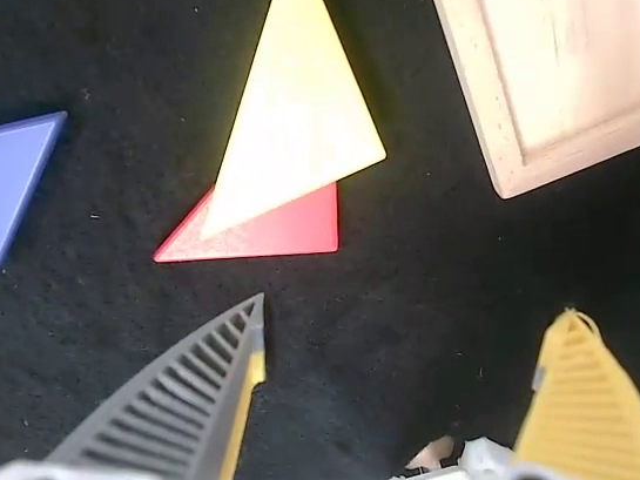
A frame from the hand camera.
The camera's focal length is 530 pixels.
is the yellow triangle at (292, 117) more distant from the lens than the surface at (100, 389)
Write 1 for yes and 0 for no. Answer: 0
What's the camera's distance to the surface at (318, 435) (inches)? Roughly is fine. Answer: It's about 10 in away.
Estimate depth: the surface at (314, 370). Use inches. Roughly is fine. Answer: 9 in from the camera.
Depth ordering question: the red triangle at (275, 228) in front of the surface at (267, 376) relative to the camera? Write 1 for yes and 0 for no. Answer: 1
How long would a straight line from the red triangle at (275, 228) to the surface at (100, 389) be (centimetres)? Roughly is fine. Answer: I get 12 cm.
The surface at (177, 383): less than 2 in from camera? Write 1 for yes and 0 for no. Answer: 0
